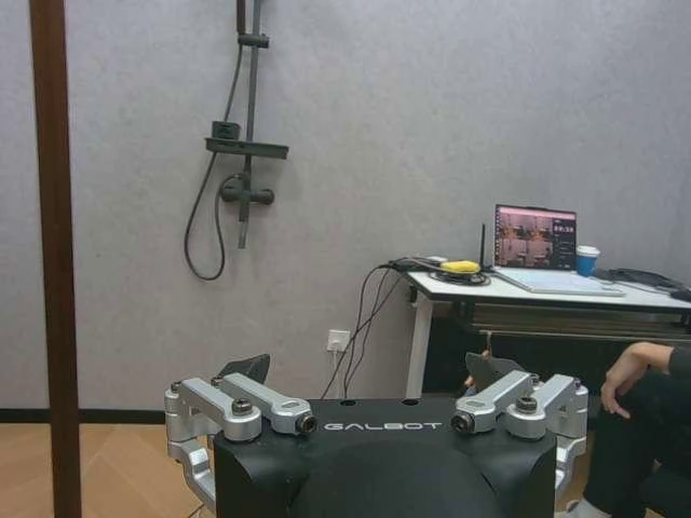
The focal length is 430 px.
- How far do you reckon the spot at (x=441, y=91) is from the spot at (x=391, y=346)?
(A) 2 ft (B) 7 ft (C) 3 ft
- C
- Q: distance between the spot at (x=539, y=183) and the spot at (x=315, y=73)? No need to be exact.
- 3 ft
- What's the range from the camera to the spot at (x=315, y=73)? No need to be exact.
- 5 ft
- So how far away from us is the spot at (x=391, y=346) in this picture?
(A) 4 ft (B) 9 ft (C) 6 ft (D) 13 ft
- C
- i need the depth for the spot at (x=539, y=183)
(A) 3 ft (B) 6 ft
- B
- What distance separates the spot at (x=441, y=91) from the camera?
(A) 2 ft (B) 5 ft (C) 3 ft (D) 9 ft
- B
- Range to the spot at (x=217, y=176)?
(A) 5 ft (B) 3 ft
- A
